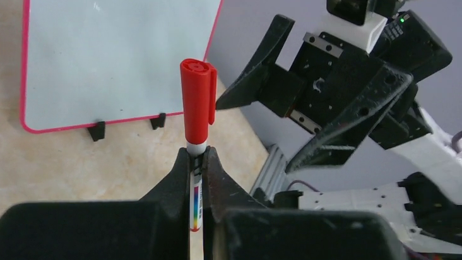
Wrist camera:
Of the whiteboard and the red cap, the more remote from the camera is the whiteboard.
